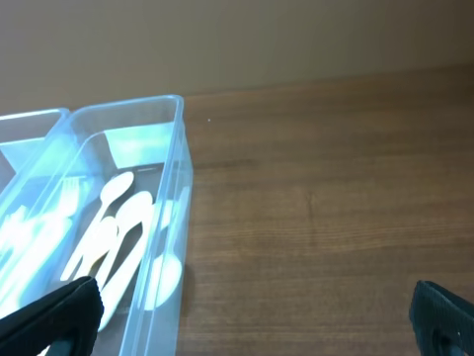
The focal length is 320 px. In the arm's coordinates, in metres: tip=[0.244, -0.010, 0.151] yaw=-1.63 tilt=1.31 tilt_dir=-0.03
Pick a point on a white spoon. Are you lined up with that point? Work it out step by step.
White spoon: pixel (106, 233)
Spot straight below the gripper: below the picture
Error right in the picture ≈ -0.171 m
Error up in the picture ≈ 0.166 m
Picture right, in the arm's axes = (cos(yaw), sin(yaw)) = (cos(-1.63), sin(-1.63)) = (-0.059, -0.998)
Picture up, in the arm's axes = (-sin(yaw), cos(yaw)) = (0.998, -0.059)
Move = error right * picture right + error up * picture up = -0.171 * (-0.059, -0.998) + 0.166 * (0.998, -0.059) = (0.176, 0.161) m
New position = tip + move = (0.244, -0.010) + (0.176, 0.161) = (0.420, 0.151) m
Length of the move = sqrt(0.176^2 + 0.161^2) = 0.239 m
Lined up (within 0.02 m)? 0.239 >= 0.02, so no
